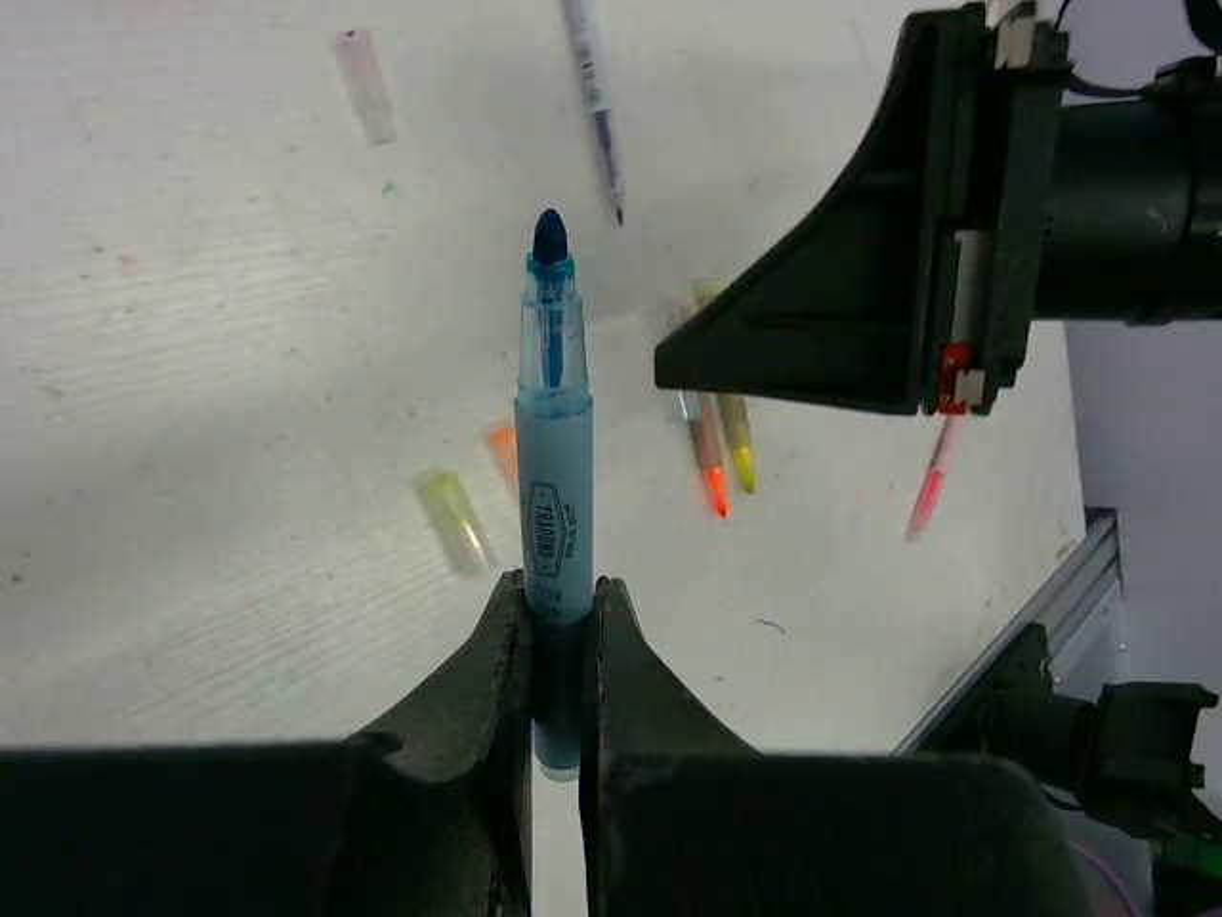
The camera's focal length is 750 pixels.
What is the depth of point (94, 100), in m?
0.20
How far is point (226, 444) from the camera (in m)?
0.22
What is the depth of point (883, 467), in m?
0.46
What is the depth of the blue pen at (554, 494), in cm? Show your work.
Physical span ≈ 1.0 cm
Edges: (520, 494), (590, 494)
Apparent span = 590 - 520 = 70 px
Distance from the camera = focal length × physical span / apparent span = 750 × 1.0 / 70 = 10.7 cm
